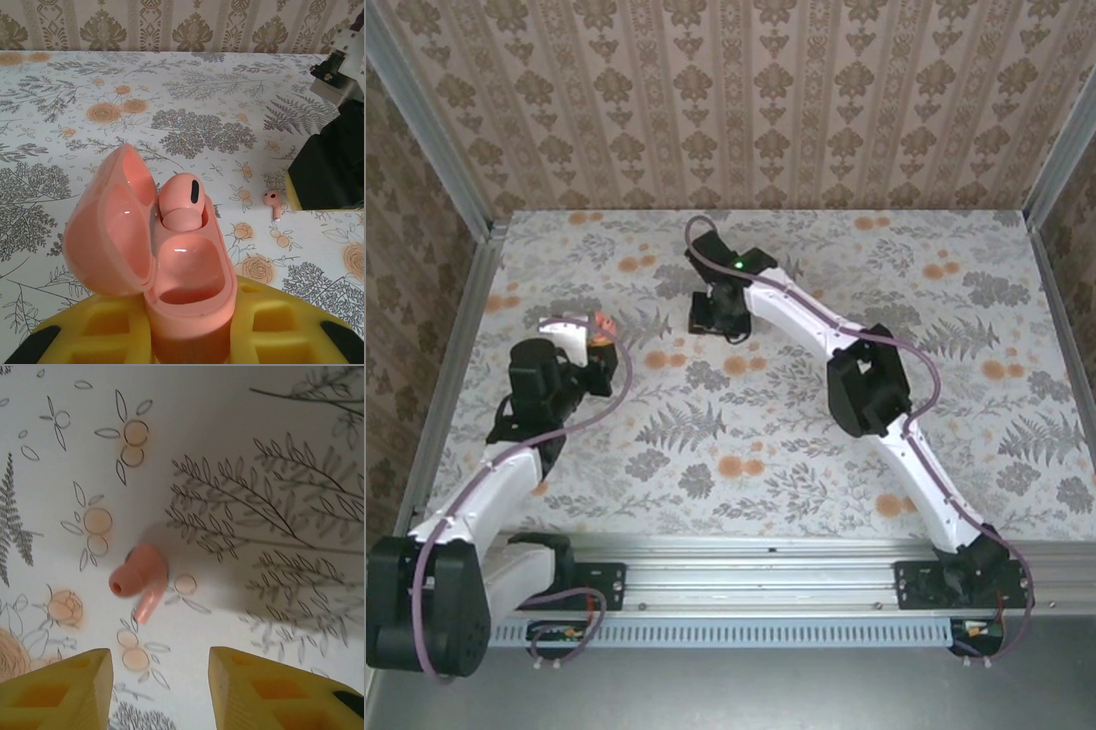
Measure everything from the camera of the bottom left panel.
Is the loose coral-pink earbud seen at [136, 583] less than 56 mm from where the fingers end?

Yes

